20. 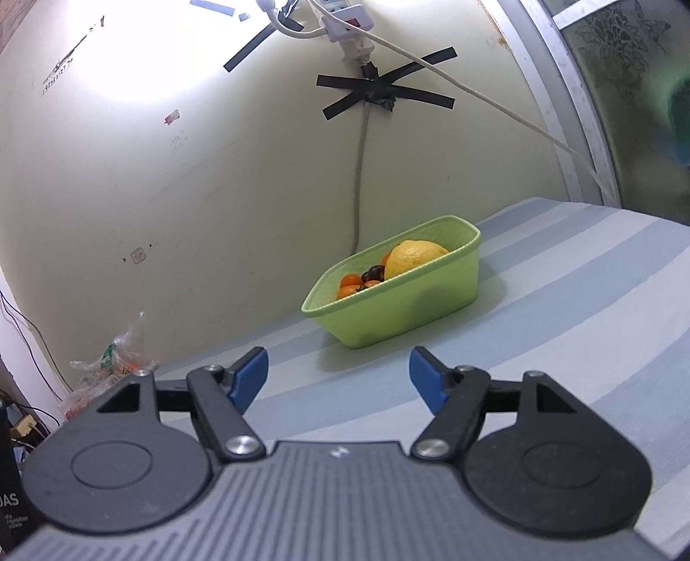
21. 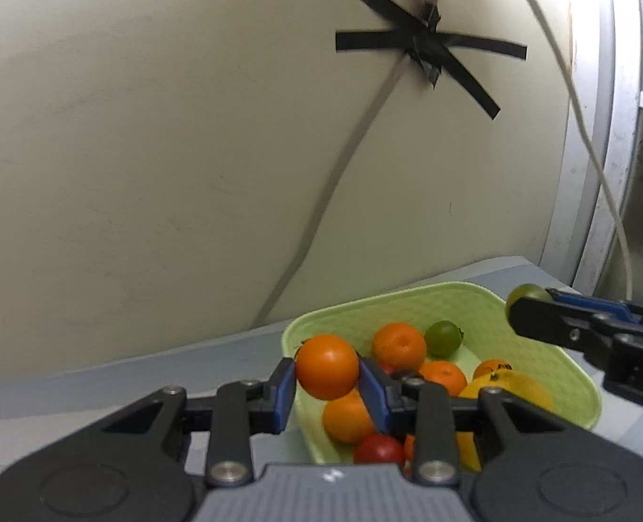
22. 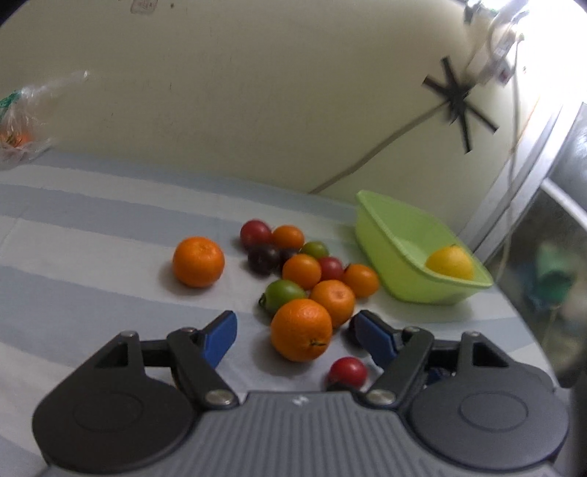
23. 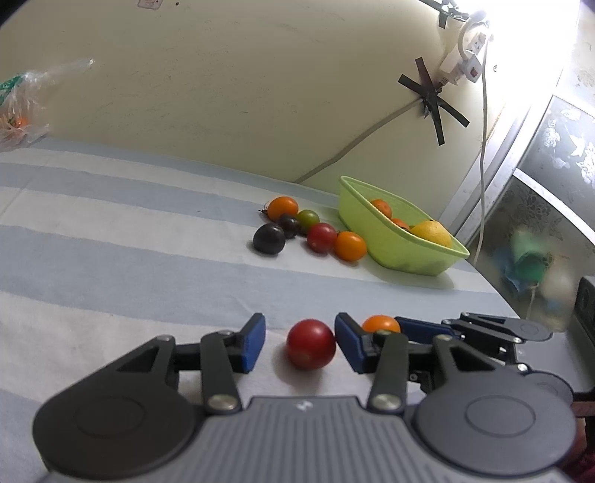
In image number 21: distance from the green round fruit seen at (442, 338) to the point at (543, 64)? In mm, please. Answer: 366 mm.
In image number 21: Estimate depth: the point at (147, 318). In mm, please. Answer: 310 mm.
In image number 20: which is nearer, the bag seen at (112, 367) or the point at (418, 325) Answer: The point at (418, 325).
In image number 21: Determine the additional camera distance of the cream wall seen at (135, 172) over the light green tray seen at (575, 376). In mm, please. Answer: 80 mm.
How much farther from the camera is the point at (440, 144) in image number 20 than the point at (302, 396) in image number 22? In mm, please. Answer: 387 mm.
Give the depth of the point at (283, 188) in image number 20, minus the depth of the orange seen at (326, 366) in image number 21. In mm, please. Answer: 342 mm.
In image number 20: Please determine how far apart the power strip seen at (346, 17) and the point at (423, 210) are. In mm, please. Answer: 316 mm.
